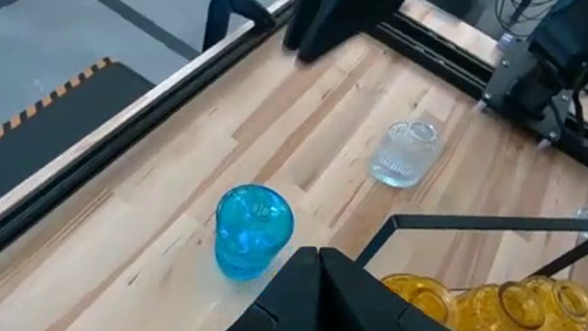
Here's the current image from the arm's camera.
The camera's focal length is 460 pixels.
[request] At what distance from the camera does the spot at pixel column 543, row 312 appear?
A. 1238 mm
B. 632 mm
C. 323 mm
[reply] C
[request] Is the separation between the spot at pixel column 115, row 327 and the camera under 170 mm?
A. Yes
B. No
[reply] B
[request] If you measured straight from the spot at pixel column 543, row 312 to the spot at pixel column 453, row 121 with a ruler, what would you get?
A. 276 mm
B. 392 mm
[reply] B
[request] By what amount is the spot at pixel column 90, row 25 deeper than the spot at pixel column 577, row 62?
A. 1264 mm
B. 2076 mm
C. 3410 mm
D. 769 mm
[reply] A
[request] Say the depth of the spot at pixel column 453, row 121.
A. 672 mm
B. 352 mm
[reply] A
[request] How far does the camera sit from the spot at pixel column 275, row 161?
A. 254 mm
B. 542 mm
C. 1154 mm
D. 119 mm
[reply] B
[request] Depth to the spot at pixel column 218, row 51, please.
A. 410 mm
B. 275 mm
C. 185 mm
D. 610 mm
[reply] D
